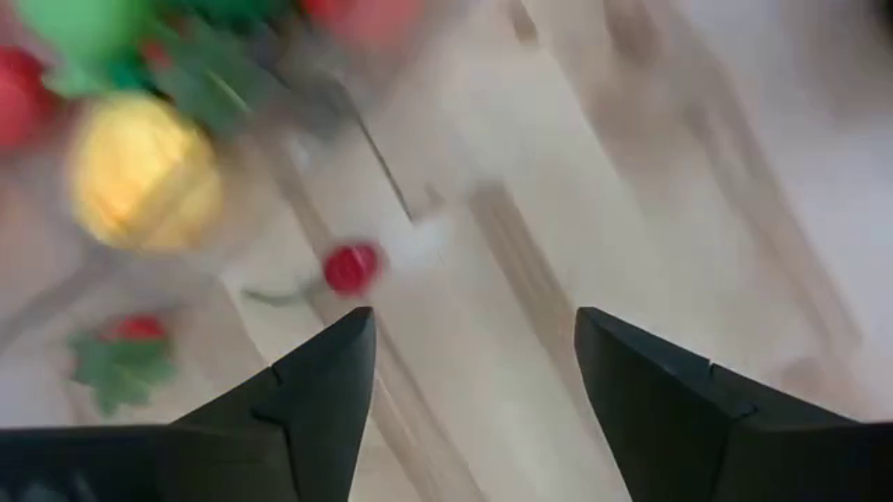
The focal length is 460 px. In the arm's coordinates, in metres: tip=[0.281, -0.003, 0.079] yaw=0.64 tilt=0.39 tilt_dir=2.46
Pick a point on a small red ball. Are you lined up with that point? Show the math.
Small red ball: at (350, 268)
Spot straight below the gripper: (489, 297)
Error right in the picture ≈ -0.055 m
Error up in the picture ≈ 0.013 m
Picture right, in the arm's axes = (cos(yaw), sin(yaw)) = (cos(0.64), sin(0.64)) = (0.802, 0.597)
Picture up, in the arm's axes = (-sin(yaw), cos(yaw)) = (-0.597, 0.802)
Move = error right × picture right + error up × picture up = -0.055 × (0.802, 0.597) + 0.013 × (-0.597, 0.802) = (-0.052, -0.022) m
New position = tip + move = (0.281, -0.003) + (-0.052, -0.022) = (0.229, -0.025) m
Distance to move = √((-0.052)² + (-0.022)²) = 0.056 m
Lined up (within 0.02 m)? 0.056 ≥ 0.02, so no
